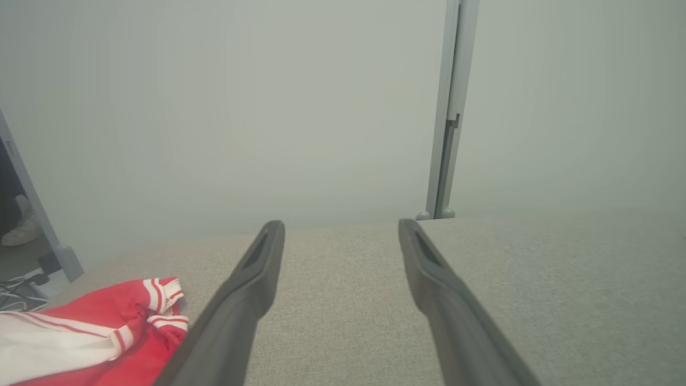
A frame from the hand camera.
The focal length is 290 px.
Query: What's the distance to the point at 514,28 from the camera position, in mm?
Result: 658mm.
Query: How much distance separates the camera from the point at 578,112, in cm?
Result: 74.3cm.
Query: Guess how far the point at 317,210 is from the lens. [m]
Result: 0.760m.
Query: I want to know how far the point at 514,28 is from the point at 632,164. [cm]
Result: 57.1cm.
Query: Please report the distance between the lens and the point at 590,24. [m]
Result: 0.665m.
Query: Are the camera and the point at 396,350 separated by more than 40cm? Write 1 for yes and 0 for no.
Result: 0
